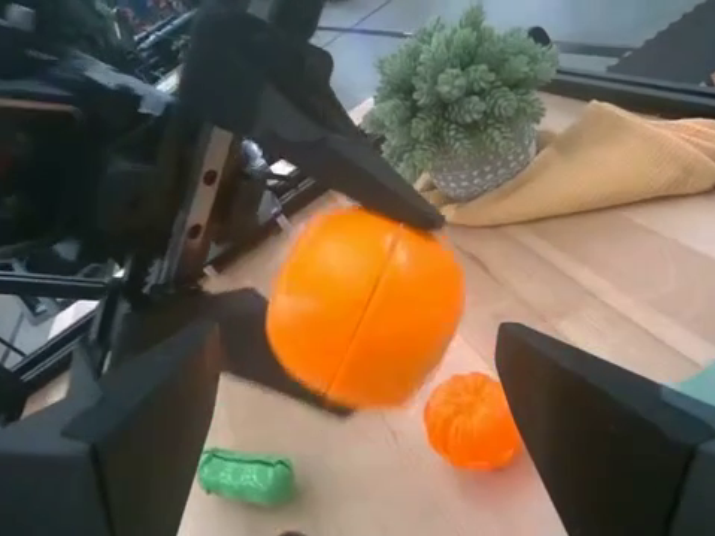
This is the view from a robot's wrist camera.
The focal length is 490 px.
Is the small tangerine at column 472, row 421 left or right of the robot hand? right
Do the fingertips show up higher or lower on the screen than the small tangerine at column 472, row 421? higher
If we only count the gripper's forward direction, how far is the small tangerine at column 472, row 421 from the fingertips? about 10.8 cm
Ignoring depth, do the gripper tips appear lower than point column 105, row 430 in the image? no
